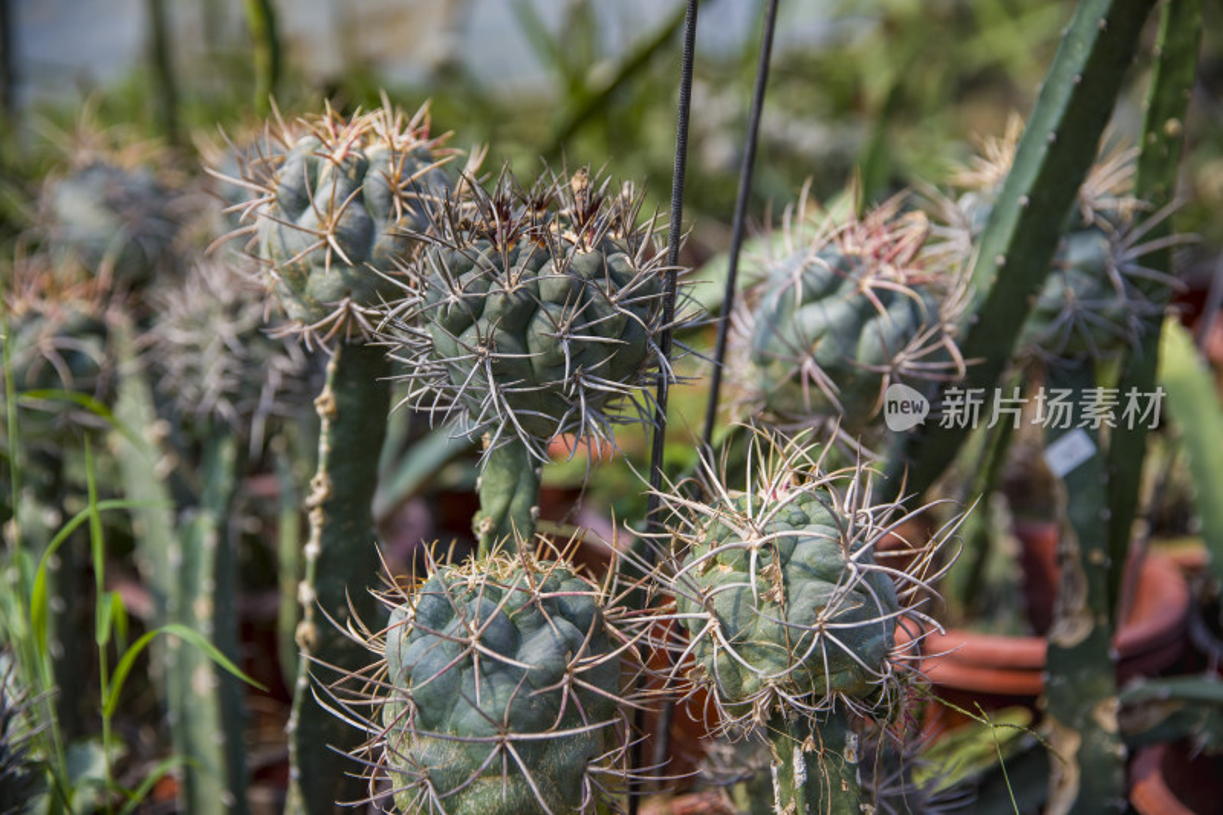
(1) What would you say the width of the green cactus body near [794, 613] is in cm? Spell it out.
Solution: seven centimetres
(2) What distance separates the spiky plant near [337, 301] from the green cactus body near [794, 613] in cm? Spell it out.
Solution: eighteen centimetres
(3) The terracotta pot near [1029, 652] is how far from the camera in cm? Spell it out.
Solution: seventy-five centimetres
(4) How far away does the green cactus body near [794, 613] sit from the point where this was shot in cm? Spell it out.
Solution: forty-three centimetres
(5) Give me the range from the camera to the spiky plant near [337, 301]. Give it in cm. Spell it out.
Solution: fifty centimetres
